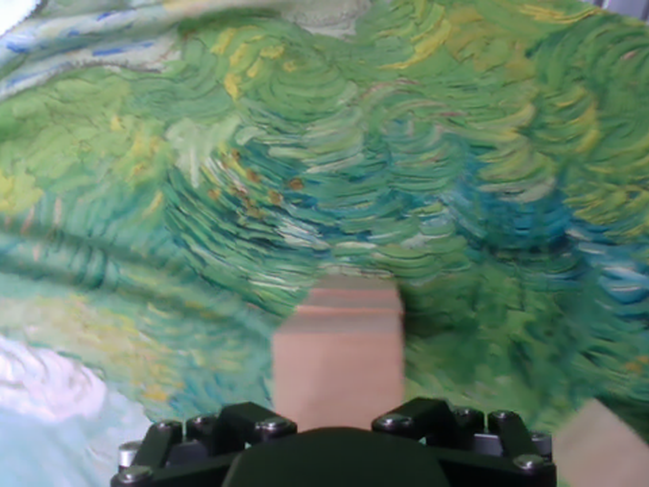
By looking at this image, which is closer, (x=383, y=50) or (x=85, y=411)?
(x=383, y=50)

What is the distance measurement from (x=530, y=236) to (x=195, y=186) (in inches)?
10.99

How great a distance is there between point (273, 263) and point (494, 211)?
0.186 metres

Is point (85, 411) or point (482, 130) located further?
point (85, 411)

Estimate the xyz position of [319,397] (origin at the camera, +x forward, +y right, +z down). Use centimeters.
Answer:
(28.1, -0.2, 7.0)

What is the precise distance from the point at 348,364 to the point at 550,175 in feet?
0.956

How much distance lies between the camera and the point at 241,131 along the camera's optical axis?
1.671 feet

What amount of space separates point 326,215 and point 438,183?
9.6 cm

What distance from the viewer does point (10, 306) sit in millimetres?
533

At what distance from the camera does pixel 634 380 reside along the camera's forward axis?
0.486 metres

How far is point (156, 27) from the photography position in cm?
50.7

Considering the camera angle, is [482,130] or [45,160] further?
[45,160]

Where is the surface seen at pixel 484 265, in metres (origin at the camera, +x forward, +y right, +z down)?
(0.495, 0.131, 0.018)

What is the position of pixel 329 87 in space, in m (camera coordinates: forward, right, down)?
(0.502, 0.004, -0.129)

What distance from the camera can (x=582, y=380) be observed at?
0.490m

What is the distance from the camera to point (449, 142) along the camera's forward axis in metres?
0.494

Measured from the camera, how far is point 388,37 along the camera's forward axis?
0.496 meters

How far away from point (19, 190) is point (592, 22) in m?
0.492

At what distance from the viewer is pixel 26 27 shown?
51.5cm

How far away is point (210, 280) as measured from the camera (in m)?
0.515

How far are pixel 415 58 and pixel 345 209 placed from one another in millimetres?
135
